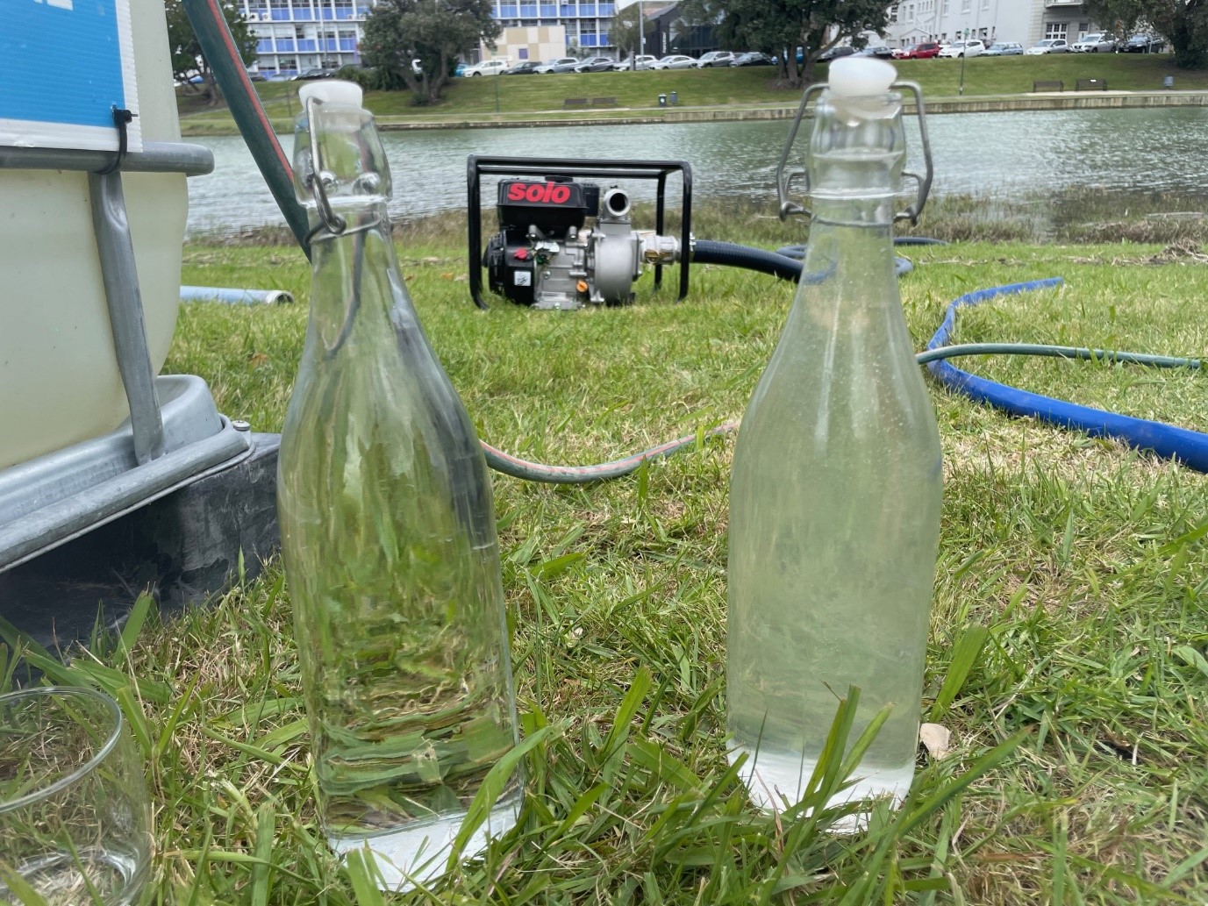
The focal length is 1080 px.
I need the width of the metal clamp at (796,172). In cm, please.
It's about 7.2 centimetres across.
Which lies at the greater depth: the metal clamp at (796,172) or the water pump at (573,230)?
The water pump is more distant.
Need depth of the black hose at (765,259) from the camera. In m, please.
I'd estimate 2.164 metres.
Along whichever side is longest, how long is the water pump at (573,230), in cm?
I'd put the water pump at (573,230) at 44.0 centimetres.
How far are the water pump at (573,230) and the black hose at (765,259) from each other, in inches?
Roughly 15.3 inches.
